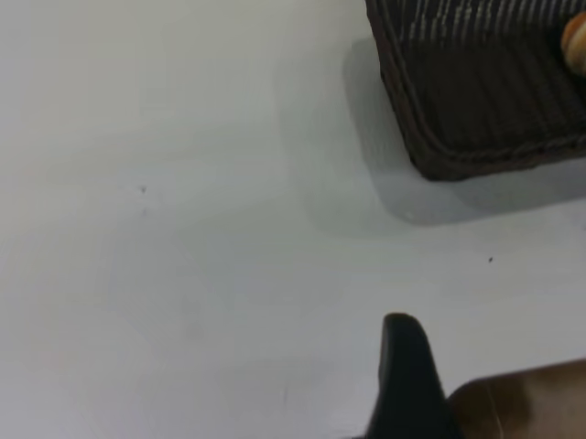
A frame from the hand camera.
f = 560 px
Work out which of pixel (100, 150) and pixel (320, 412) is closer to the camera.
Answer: pixel (320, 412)
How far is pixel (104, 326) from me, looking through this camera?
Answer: 43.9 centimetres
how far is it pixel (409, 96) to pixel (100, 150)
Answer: 27.5 centimetres
